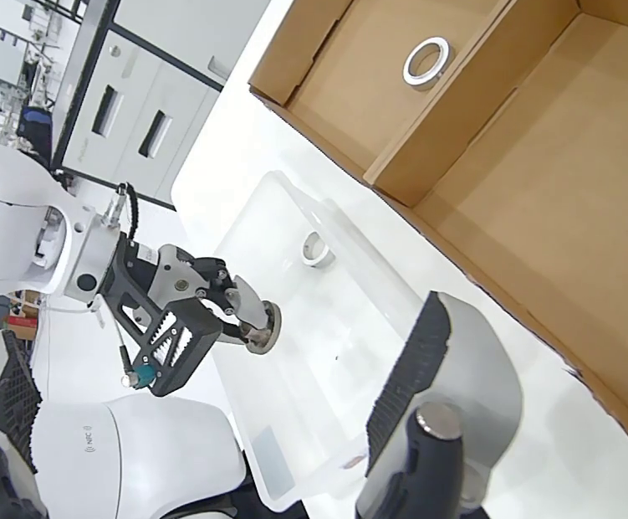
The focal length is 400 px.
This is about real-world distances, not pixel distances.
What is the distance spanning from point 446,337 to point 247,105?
723mm

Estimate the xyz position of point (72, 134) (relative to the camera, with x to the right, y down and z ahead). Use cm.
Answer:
(-57.5, -30.2, 88.0)

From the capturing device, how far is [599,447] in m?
0.280

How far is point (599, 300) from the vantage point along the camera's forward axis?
1.006 feet

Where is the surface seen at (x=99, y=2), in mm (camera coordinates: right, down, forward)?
(-471, -571, 846)

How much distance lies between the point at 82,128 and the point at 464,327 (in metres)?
1.038

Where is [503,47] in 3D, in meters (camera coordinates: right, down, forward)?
(0.147, -0.169, 0.365)

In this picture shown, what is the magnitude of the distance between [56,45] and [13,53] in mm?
656

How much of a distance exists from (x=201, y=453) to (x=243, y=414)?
0.574 ft

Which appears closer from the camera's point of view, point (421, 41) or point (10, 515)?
point (10, 515)

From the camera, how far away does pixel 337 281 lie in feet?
1.553

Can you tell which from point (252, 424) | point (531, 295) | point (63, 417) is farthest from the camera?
point (63, 417)

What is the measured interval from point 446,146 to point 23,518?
0.410 metres

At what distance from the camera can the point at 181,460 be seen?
47.0 cm

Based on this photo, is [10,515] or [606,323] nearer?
[10,515]

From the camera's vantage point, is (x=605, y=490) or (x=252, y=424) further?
(x=252, y=424)

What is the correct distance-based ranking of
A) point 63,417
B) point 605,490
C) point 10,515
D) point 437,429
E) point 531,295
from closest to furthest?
point 10,515 < point 437,429 < point 605,490 < point 531,295 < point 63,417

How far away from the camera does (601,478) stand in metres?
0.273

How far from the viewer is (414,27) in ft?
1.649

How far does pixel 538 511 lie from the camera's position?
0.289m

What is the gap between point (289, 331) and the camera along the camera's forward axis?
1.680ft

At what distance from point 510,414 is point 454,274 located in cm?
31.5

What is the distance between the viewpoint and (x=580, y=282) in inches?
12.51
